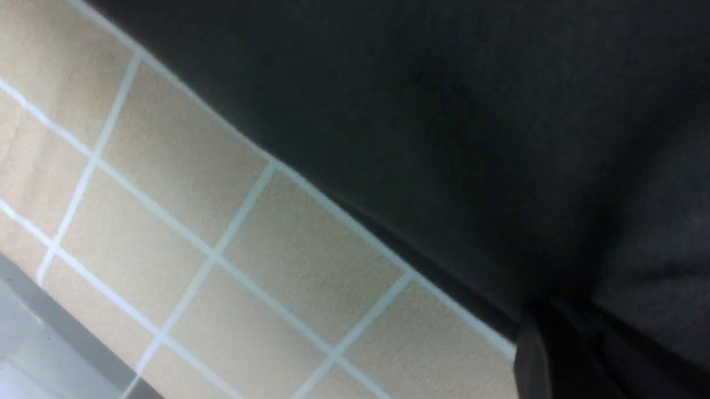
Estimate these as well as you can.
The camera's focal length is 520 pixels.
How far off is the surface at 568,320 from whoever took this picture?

99 mm

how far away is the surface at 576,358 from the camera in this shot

88 mm

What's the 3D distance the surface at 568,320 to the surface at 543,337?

10 mm

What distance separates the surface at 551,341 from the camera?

92 mm

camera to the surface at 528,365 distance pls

98 mm

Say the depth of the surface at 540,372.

87 mm

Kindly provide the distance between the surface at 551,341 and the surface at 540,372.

8 mm

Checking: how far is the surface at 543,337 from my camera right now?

93 mm

